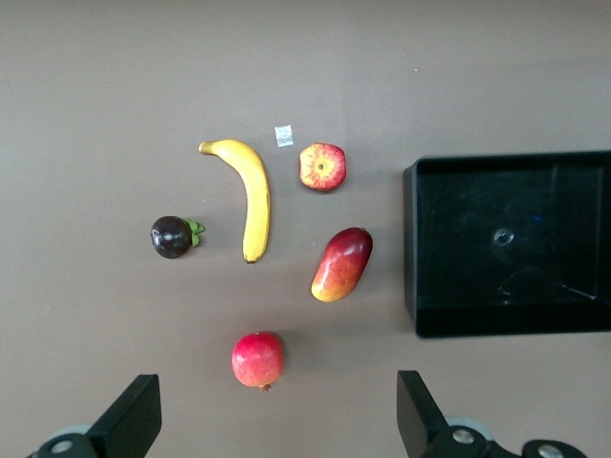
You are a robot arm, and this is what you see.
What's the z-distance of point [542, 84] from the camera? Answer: Roughly 23 in
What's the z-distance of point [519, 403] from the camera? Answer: Roughly 26 in
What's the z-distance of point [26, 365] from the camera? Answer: Roughly 25 in
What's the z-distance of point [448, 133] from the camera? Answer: Roughly 24 in
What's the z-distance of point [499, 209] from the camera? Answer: Roughly 24 in
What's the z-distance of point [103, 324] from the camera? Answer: Roughly 25 in
